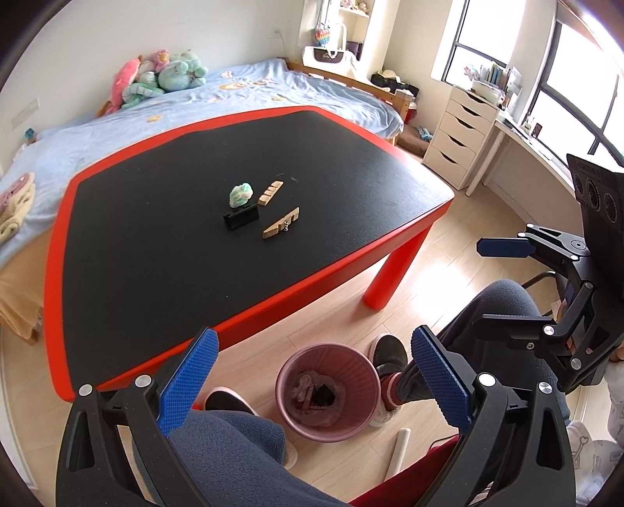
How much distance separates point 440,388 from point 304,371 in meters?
0.573

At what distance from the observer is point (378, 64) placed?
1601 millimetres

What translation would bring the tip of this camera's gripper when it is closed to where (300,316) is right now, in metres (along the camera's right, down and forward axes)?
(-0.045, 0.126, 0.595)

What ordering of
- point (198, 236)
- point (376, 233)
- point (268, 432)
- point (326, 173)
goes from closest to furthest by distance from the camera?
point (268, 432) < point (198, 236) < point (376, 233) < point (326, 173)

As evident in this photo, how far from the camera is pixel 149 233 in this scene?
254mm

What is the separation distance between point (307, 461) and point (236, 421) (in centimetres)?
45.4

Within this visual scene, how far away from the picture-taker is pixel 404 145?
164.7 cm

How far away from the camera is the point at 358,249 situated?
28.6 cm

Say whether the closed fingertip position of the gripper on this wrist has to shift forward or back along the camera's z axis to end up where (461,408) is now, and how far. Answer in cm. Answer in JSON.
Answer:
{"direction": "back", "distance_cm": 7.2}

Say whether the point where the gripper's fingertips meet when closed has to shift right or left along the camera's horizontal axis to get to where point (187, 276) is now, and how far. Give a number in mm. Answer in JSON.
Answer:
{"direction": "left", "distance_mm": 135}

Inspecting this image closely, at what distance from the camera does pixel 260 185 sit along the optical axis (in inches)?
13.18

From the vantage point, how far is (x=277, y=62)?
1.223m

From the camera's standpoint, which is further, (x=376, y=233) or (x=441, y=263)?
(x=441, y=263)

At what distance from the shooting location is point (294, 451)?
0.465 metres

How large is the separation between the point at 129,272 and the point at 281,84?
1.316 meters

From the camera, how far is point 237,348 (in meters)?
0.637

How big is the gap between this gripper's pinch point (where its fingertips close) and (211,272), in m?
0.155

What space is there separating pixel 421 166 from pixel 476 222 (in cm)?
107.4

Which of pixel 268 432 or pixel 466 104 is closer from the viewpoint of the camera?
pixel 268 432

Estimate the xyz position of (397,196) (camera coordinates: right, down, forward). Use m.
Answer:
(0.136, -0.112, 0.369)

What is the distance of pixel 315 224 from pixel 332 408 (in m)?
0.495

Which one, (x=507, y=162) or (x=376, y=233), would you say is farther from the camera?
(x=507, y=162)

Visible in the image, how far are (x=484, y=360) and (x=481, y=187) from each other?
6.328 ft

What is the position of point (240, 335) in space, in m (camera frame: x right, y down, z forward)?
(-0.076, 0.073, 0.230)

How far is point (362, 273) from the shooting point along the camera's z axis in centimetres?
85.8

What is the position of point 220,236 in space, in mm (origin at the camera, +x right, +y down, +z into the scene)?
(-112, -33, 267)

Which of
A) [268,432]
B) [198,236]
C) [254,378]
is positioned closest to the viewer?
[268,432]
